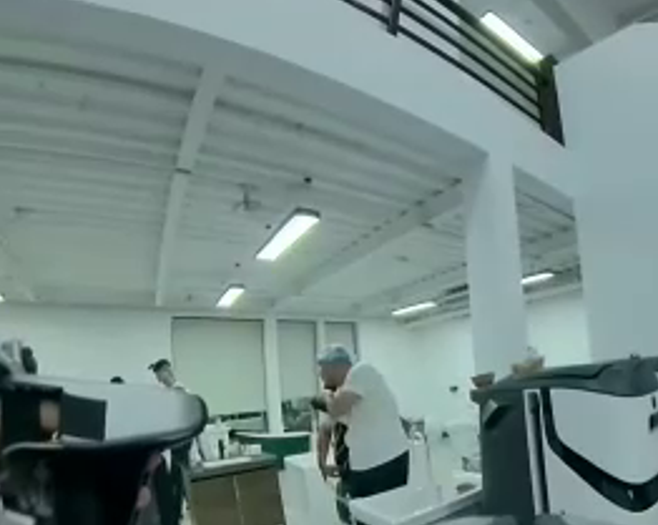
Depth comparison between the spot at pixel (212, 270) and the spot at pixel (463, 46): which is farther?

the spot at pixel (212, 270)

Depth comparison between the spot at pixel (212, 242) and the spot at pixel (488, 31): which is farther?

the spot at pixel (212, 242)

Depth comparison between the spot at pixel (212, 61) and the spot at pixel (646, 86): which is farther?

the spot at pixel (646, 86)

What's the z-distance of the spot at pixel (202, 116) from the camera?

approx. 1.98 m

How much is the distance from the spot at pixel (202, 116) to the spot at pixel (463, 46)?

approx. 1.72 m

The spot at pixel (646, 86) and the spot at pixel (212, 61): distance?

approx. 2.56 m

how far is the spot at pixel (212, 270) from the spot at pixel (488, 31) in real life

approx. 3.84 m

